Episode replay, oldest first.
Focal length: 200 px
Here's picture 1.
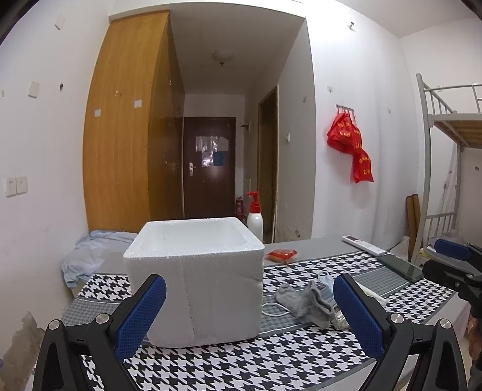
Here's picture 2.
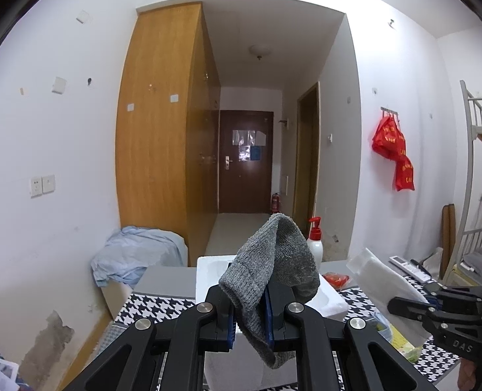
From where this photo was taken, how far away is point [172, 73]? ~1257 mm
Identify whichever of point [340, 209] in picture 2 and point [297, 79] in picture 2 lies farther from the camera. point [297, 79] in picture 2
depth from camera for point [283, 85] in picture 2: ~3368 mm
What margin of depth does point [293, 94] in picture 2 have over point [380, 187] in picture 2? ~1630 mm
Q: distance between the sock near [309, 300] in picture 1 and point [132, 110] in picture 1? ~1593 mm
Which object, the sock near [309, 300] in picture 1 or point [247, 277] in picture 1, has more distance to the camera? the sock near [309, 300] in picture 1
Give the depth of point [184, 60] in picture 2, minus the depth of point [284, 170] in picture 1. -852 mm
